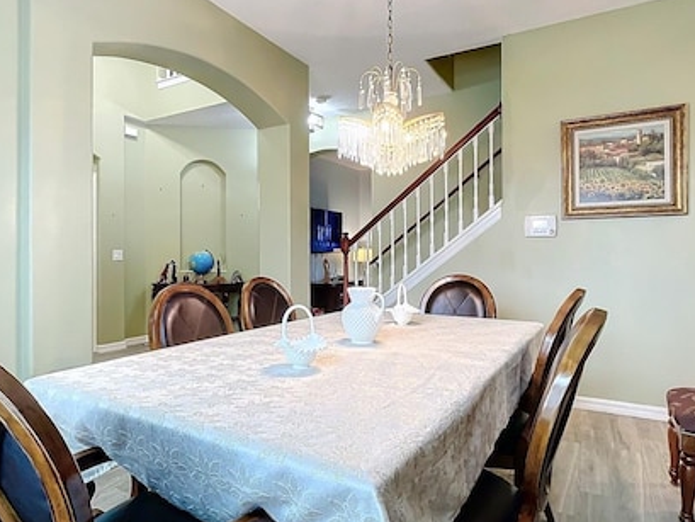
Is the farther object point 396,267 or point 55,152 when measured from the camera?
point 396,267

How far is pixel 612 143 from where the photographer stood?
11.7ft

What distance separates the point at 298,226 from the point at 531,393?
8.68 feet

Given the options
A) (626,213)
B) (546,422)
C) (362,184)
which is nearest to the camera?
(546,422)

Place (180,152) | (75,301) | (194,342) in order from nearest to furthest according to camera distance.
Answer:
1. (194,342)
2. (75,301)
3. (180,152)

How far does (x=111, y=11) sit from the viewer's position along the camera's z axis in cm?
254

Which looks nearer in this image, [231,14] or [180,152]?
[231,14]

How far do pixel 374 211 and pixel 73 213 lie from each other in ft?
12.6

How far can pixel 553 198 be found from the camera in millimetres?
3768

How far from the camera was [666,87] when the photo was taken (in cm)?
344

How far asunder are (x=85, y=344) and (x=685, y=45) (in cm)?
412

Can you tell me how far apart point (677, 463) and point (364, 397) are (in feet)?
6.09

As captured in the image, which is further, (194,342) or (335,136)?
(335,136)

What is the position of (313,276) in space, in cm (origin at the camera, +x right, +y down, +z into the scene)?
(-59, 24, 795)

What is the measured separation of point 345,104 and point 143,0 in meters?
3.31

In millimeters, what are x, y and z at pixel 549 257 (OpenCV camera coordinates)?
(1482, -30, 3785)

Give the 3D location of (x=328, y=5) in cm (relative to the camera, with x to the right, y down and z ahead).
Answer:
(-14, -176, 334)

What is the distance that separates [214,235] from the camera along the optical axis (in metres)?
6.67

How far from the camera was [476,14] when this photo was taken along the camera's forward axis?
3.54 meters

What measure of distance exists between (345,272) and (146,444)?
3.21 metres

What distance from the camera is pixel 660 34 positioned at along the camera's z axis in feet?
11.3

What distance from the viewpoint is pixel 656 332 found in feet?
11.5

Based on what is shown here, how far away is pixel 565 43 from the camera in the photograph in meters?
3.72
